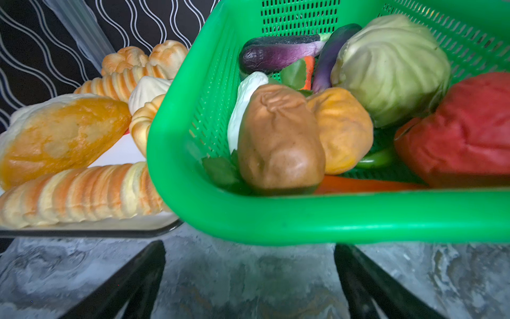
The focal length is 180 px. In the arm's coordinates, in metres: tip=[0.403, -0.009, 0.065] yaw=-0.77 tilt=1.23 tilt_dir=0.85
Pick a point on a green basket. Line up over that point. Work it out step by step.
Green basket: at (319, 222)
Where the gripper would land: (249, 252)
Gap right in the picture ≈ 0.030 m
Gap up in the picture ≈ -0.003 m
Picture right, in the arm's axes = (cos(yaw), sin(yaw)) = (cos(-0.77), sin(-0.77)) = (0.718, -0.696)
Picture up, in the arm's axes = (-sin(yaw), cos(yaw)) = (0.696, 0.718)
Move = gap right × picture right + gap up × picture up = 0.030 × (0.718, -0.696) + (-0.003) × (0.696, 0.718) = (0.019, -0.023) m
Goal = tip + move = (0.403, -0.009) + (0.019, -0.023) = (0.422, -0.032) m
Distance to move = √(0.019² + (-0.023)²) = 0.030 m
Lined up before moving (within 0.02 m)? 0.030 ≥ 0.02, so no
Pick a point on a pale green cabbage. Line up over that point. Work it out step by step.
Pale green cabbage: at (392, 65)
Where the gripper would land: (249, 252)
Gap right in the picture ≈ 0.122 m
Gap up in the picture ≈ 0.117 m
Picture right, in the arm's axes = (cos(yaw), sin(yaw)) = (cos(-0.77), sin(-0.77)) = (0.718, -0.696)
Picture up, in the arm's axes = (-sin(yaw), cos(yaw)) = (0.696, 0.718)
Move = gap right × picture right + gap up × picture up = 0.122 × (0.718, -0.696) + 0.117 × (0.696, 0.718) = (0.169, -0.001) m
Goal = tip + move = (0.403, -0.009) + (0.169, -0.001) = (0.572, -0.010) m
Distance to move = √(0.169² + (-0.001)²) = 0.169 m
Lined up before moving (within 0.02 m)? 0.169 ≥ 0.02, so no
